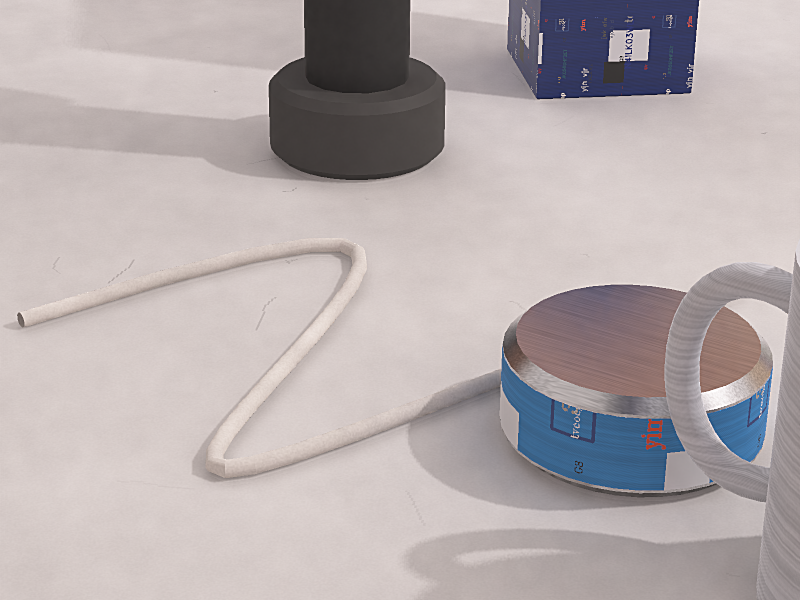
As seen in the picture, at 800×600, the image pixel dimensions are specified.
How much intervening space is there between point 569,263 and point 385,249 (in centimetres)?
7.3

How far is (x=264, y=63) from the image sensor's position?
90.8cm

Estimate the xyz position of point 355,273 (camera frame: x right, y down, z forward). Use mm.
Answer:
(-17, -10, 673)

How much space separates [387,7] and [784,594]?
0.36 m

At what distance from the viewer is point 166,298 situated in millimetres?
665

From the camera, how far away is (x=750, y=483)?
0.50m

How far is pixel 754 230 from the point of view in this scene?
72.6 centimetres

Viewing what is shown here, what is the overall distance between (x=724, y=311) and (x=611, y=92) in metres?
0.30

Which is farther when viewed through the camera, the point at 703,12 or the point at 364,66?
the point at 703,12

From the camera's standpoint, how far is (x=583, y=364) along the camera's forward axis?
1.797 feet

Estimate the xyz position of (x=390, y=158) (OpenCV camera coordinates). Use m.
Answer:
(-0.004, -0.061, 0.764)

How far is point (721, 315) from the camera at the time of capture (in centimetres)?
57.8

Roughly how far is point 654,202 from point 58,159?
0.26 metres

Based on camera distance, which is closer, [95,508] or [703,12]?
[95,508]

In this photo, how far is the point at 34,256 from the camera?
697 mm

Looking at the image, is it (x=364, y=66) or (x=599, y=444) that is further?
(x=364, y=66)

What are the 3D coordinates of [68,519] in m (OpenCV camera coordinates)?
(-0.099, 0.065, 0.532)

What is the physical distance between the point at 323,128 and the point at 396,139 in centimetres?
3.2

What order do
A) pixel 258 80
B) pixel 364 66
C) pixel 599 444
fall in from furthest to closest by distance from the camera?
1. pixel 258 80
2. pixel 364 66
3. pixel 599 444

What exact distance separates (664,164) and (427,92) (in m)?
0.11

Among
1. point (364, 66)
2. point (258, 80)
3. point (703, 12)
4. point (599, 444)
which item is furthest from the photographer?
point (703, 12)

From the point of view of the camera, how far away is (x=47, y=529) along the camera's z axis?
0.53 meters

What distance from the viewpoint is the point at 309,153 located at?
2.513ft
